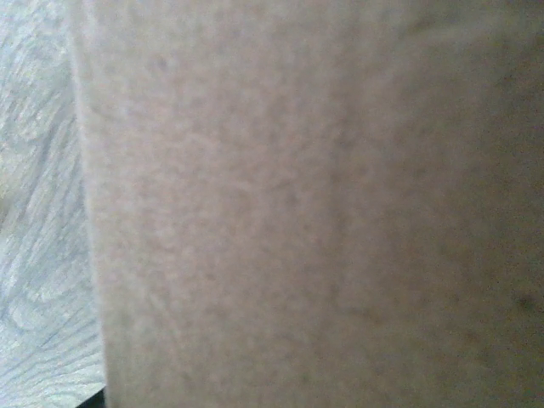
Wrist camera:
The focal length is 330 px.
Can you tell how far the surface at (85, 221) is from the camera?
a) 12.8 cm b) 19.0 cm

b)

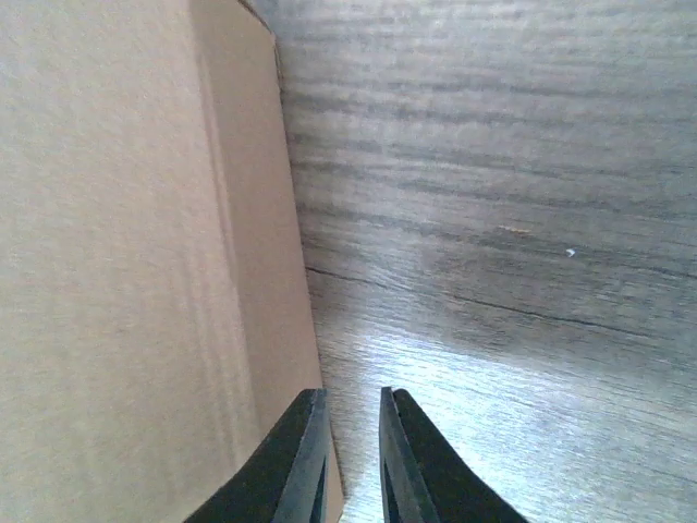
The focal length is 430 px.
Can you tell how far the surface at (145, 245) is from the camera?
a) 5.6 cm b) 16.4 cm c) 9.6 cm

c)

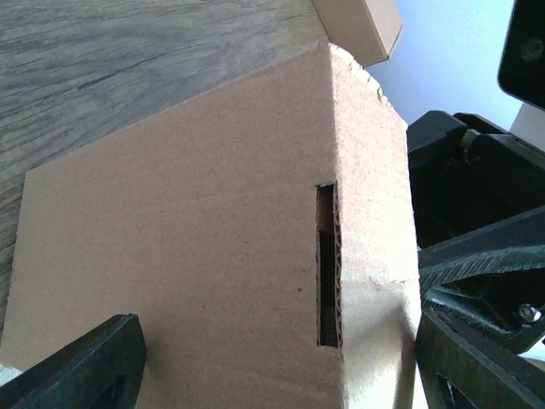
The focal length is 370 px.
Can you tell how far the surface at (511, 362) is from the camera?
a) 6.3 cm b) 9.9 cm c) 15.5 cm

a)

